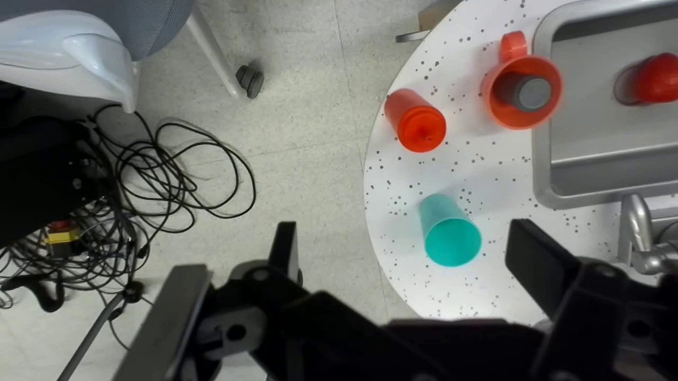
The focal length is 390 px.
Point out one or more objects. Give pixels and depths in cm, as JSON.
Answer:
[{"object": "steel sink", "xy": [543, 175], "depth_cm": 36.6}, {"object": "blue cup", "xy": [452, 241], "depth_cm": 30.6}, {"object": "orange-red mug", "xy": [522, 92], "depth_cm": 28.7}, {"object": "small red sauce bottle", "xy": [416, 124], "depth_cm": 27.5}, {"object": "white counter", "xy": [492, 170], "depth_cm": 37.0}]

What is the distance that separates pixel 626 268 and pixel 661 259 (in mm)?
58

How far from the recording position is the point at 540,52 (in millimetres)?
326

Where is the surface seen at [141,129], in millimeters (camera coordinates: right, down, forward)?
(-493, -153, 975)

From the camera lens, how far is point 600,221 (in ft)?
1.251

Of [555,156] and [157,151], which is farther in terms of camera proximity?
[157,151]

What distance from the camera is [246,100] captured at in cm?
93.0

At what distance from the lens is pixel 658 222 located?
36.0 centimetres

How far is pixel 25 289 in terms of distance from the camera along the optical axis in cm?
118.8

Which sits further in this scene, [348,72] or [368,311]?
[368,311]

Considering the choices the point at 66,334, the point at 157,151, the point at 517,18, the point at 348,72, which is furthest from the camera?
the point at 66,334

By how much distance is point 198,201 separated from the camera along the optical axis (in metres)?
1.038

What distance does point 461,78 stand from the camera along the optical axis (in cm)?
34.2

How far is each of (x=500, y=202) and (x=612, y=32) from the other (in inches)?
7.77

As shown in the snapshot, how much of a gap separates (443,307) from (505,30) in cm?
28.4

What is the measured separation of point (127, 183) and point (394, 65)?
75.2 centimetres

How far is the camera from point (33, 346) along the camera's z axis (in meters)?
1.272

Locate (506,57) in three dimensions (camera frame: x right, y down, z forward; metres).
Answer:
(0.135, -0.107, 0.312)
